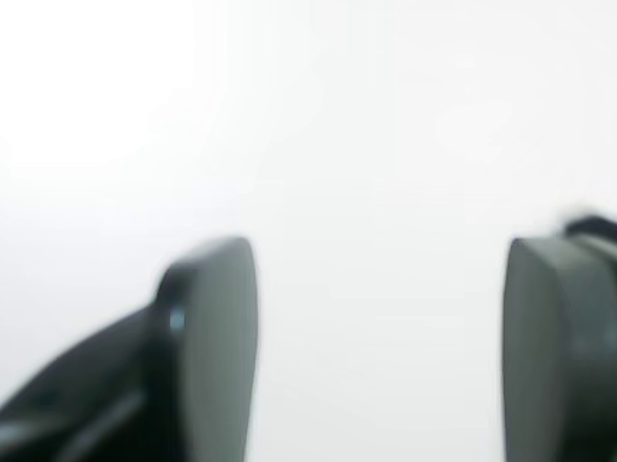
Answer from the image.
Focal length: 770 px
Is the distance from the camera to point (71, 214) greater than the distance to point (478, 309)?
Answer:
no
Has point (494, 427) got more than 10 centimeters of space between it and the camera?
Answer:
yes
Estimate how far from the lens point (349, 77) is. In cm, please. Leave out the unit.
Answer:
26.7
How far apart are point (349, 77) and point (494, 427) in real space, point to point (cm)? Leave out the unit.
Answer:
12.8
